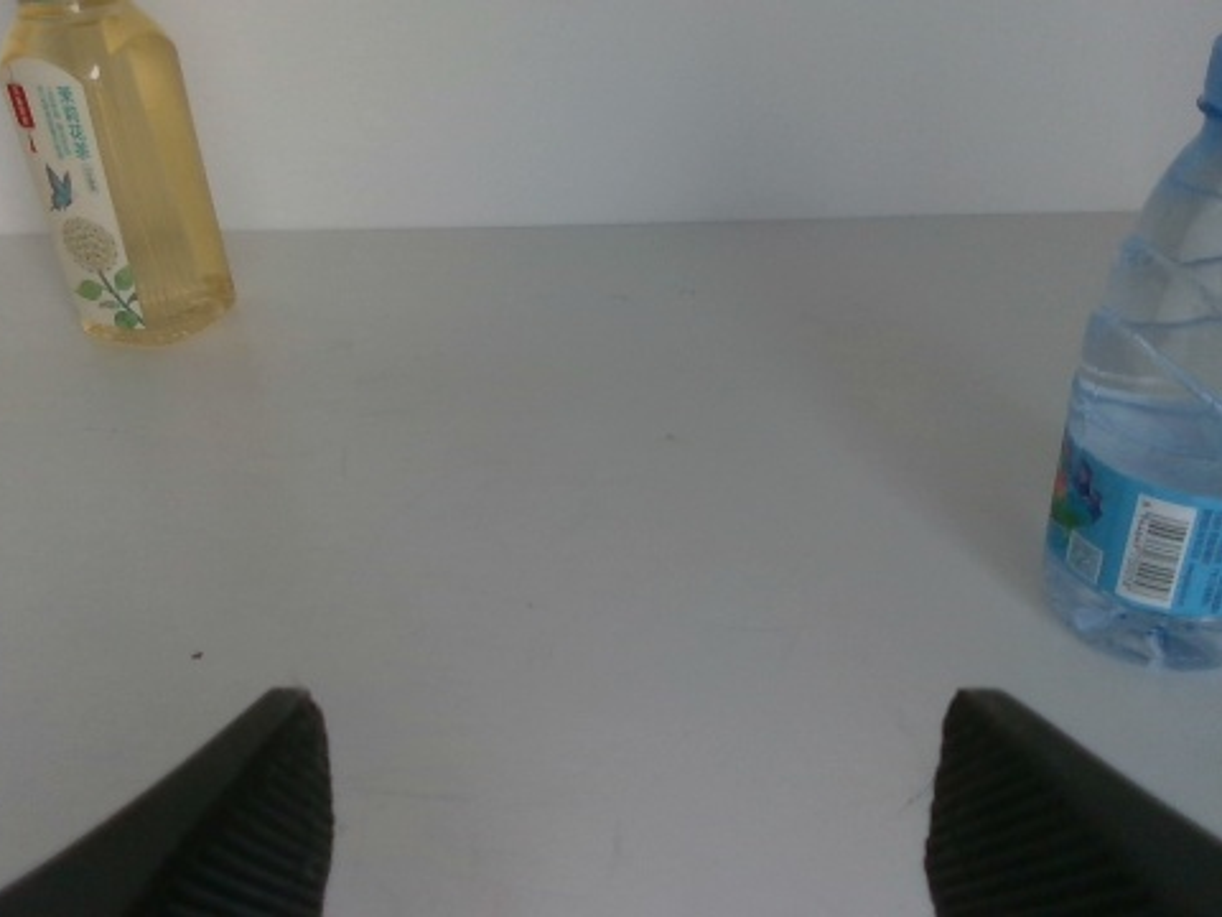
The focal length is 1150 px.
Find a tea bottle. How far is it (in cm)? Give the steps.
Pixel: (113, 169)
Opposite edges: (38, 191), (198, 138)
Size in the image = sqrt((198 - 38)^2 + (191 - 138)^2) = 169 px
Real size: about 7.1 cm
Depth = focal length * real size / size in the image = 1150 * 7.1 / 169 = 48.3 cm
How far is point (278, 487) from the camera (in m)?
0.431
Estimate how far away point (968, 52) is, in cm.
55.5
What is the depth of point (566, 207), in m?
0.622
